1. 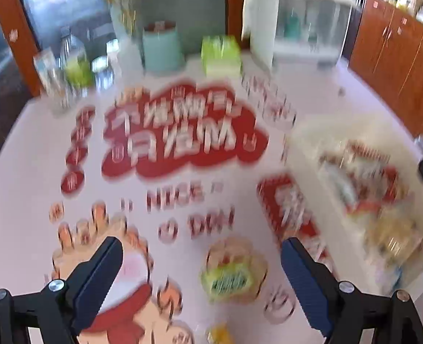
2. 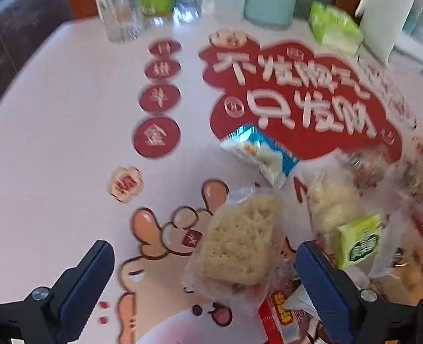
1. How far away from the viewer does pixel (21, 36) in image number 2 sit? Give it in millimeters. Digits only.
990
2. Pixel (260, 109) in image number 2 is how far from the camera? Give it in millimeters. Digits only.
300
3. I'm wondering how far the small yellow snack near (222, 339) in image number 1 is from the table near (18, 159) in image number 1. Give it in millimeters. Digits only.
570
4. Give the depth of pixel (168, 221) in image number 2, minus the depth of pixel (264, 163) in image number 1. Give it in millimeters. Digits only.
-162
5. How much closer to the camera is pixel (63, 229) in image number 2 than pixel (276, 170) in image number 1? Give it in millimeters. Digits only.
169
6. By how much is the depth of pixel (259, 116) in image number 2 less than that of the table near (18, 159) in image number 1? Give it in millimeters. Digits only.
103
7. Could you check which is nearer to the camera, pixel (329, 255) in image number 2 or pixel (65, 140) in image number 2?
pixel (329, 255) in image number 2
